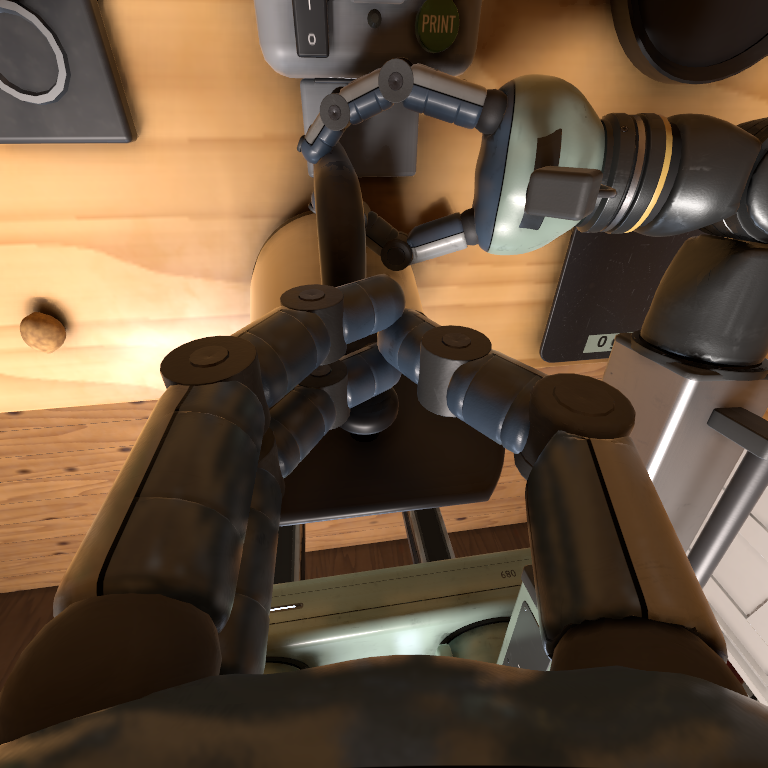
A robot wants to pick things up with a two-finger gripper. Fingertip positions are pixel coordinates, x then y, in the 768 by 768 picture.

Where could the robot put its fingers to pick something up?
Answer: [[10, 291], [80, 359]]

